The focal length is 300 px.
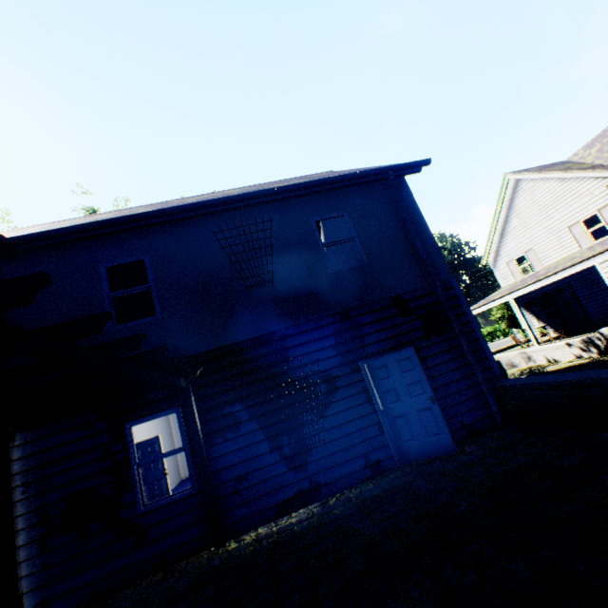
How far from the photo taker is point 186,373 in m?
6.20

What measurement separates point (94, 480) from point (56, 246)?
4975 mm

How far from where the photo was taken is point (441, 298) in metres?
7.55

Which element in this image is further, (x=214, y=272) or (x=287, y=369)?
(x=214, y=272)

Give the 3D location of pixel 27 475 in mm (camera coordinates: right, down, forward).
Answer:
(-4971, 3078, 5457)

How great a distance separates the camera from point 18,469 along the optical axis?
17.9 ft

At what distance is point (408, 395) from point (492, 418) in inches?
85.9

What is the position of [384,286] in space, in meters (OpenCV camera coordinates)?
(1.99, -0.44, 7.54)

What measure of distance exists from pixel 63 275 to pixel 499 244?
26601 mm

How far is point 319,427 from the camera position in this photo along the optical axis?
6.34 meters

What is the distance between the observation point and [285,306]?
7055mm

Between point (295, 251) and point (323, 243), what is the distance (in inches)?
29.2

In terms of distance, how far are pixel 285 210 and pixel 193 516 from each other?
6.89 metres

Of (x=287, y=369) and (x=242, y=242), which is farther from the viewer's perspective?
(x=242, y=242)

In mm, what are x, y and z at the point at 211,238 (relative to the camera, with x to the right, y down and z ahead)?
(-2235, -1570, 7336)

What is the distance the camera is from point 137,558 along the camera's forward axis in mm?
5301

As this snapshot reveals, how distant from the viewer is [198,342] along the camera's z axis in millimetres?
6551

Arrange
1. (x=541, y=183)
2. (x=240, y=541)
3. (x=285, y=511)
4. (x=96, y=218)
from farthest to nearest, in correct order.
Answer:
1. (x=541, y=183)
2. (x=96, y=218)
3. (x=285, y=511)
4. (x=240, y=541)

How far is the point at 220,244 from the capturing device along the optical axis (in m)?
7.29

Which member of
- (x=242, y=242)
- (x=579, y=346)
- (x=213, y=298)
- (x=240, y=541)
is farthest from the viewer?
(x=579, y=346)

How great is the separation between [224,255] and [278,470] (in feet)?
15.9

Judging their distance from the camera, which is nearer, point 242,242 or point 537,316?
point 242,242

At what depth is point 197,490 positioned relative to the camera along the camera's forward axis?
5707 millimetres
